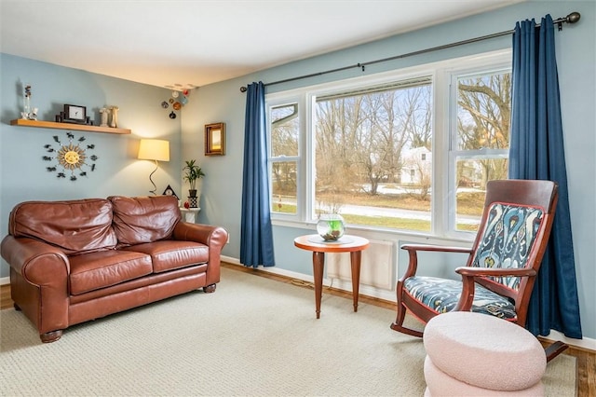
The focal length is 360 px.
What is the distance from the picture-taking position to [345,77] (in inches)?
141

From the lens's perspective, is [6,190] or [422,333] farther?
[6,190]

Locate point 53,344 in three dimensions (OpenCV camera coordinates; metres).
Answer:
(-1.66, 0.99, 2.46)

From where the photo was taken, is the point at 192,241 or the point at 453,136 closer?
the point at 453,136

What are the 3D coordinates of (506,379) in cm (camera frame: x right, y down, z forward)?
(84, 73, 147)

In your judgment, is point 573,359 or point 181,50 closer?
point 573,359

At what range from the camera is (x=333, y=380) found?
6.66 feet

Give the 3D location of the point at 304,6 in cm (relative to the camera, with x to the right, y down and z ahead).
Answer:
(5, -145, 274)

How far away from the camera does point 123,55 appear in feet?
12.6

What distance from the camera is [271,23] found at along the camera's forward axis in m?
3.04

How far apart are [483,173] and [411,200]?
0.66 metres

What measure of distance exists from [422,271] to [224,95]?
3253 mm

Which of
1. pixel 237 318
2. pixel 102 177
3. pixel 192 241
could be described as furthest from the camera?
pixel 102 177

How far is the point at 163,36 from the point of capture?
3.32m

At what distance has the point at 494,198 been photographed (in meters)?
2.56

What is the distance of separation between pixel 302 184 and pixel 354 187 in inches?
24.0

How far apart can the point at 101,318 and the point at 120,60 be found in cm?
272

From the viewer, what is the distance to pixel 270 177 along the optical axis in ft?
14.1

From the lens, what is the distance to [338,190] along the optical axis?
3832mm

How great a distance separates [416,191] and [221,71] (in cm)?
272

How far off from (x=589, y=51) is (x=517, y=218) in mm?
1187

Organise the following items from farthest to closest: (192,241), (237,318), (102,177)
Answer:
(102,177)
(192,241)
(237,318)

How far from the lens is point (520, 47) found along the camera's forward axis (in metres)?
2.54
